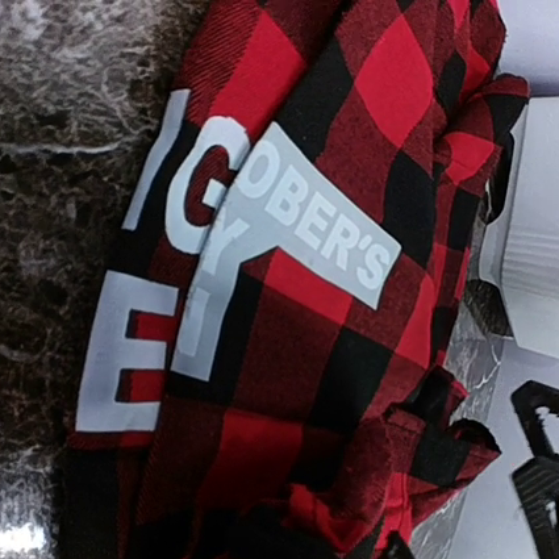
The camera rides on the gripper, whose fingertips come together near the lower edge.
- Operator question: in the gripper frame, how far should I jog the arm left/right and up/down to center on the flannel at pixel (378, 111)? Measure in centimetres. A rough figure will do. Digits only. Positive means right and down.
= (1, -9)
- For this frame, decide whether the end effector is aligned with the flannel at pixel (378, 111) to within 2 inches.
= No.
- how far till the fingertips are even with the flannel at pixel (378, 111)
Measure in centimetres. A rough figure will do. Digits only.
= 11
